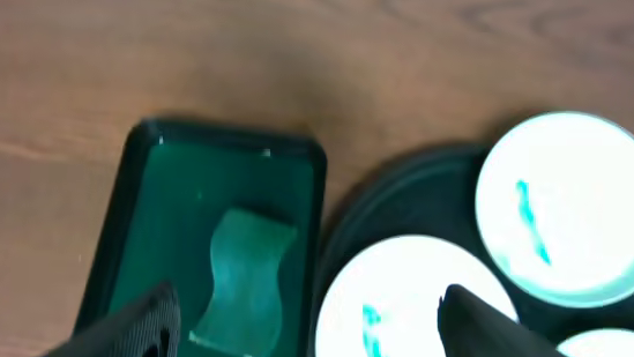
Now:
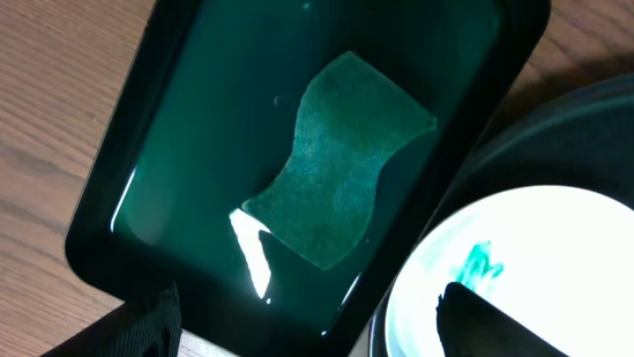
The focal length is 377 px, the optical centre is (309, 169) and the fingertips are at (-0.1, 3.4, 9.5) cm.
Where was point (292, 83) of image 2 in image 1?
[201, 243]
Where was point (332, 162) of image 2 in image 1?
[241, 280]
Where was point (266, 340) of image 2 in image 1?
out of view
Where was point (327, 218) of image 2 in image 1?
[250, 320]
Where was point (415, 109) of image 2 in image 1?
[279, 227]
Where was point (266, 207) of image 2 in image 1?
[205, 329]
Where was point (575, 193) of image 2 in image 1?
[402, 242]
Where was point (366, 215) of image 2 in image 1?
[277, 308]
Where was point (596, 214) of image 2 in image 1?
[421, 250]
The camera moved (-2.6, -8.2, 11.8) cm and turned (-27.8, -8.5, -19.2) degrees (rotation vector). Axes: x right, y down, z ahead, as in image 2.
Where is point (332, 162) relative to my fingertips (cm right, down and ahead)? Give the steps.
Same point in image 1: (241, 280)
Lens distortion: small
With the camera's turn undone = (241, 280) rotated by (27.8, 8.5, 19.2) degrees = (297, 77)
Shift in y = 77 - 162 = -85 px
Pixels from centre = 77 - 169 = -92 px
Depth = (focal length * move down - pixels from centre * move ahead) / shift = (377 * (-8.2) - (-92) * 11.8) / (-85) = (-3091.4 - (-1085.6)) / (-85) = -2005.8 / (-85) = 23.6 cm
Right of the camera = (x - centre x) * depth / focal length = (332 - 309) * 23.6 / 377 = 1.4 cm
Down from the camera = (y - centre y) * depth / focal length = (162 - 169) * 23.6 / 377 = -0.4 cm
Offset = (right, down, depth) - fingertips = (1.4, -0.4, 23.6) - (-0.1, 3.4, 9.5) = (1.5, -3.8, 14.1) cm
If I closed now, would that point be between the fingertips? no
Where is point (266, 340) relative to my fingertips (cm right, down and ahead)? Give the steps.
Same point in image 1: out of view, so can't triangulate
Estimated depth ~ 26.0 cm
Right of the camera = (x - centre x) * depth / focal length = (266 - 309) * 26.0 / 377 = -3.0 cm
Down from the camera = (y - centre y) * depth / focal length = (340 - 169) * 26.0 / 377 = 11.8 cm
Offset = (right, down, depth) - fingertips = (-3.0, 11.8, 26.0) - (-0.1, 3.4, 9.5) = (-2.9, 8.4, 16.5) cm
If I closed now, would that point be between the fingertips? no
